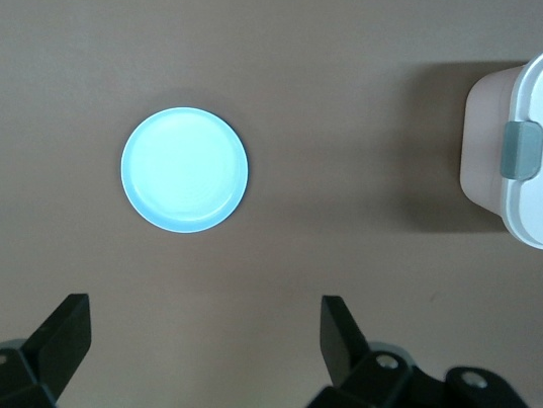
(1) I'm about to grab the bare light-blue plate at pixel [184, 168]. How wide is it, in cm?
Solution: 18.7 cm
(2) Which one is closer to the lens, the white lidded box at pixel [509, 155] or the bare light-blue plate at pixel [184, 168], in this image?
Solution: the white lidded box
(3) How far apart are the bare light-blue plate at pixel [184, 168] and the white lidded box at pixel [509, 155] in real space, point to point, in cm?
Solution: 41.1 cm
